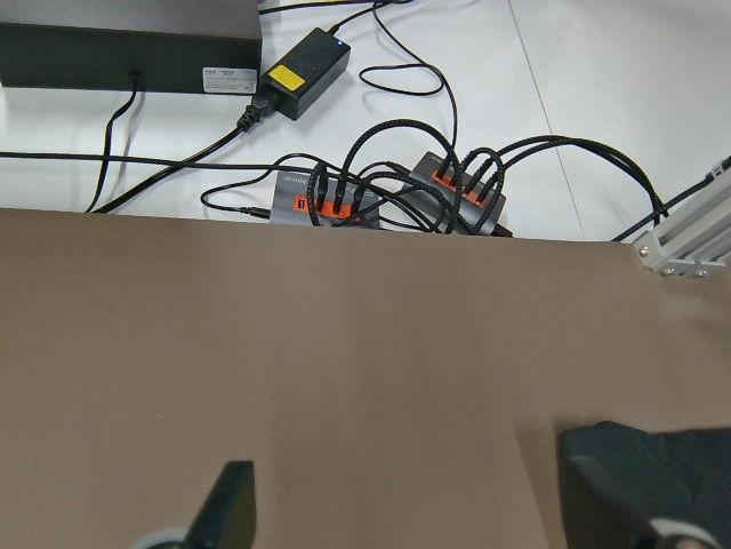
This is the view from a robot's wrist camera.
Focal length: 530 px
Input: i need the depth for the point at <199, 355>
Output: 0.327 m
Input: Distance from camera to the point at <331, 137>: does it exceed 0.8 m? Return a boolean.
Output: false
Input: Give me the direct distance from the point at <331, 137> to the point at <262, 491>.
Output: 0.350 m
Input: How far does the camera sit from the point at <417, 343>?
Output: 0.365 m
Input: Can you tell how much farther the camera is from the point at <344, 376> than from the point at <262, 491>?
Output: 0.048 m
Input: How far is the point at <315, 413> from me, looking through this camera?
Output: 0.325 m
